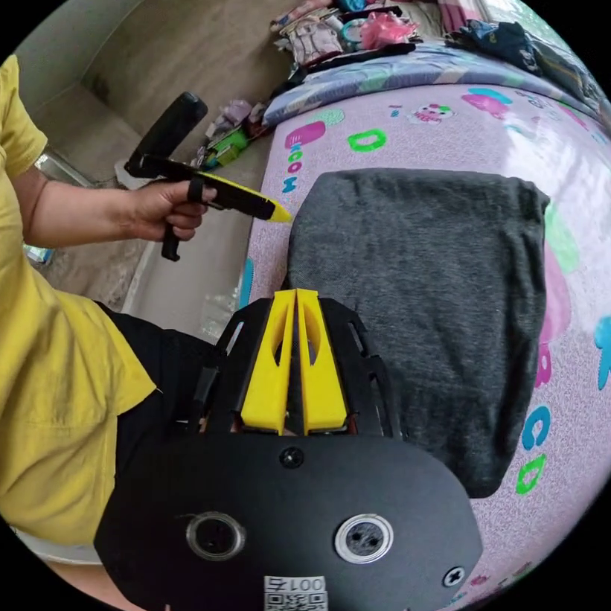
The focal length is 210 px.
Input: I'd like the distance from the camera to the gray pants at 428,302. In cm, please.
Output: 19.9 cm
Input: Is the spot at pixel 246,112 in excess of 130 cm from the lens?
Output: yep
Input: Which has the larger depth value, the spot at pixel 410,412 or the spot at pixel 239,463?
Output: the spot at pixel 410,412
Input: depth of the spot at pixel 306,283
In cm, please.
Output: 25.7 cm
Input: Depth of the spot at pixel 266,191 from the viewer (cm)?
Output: 44.5 cm
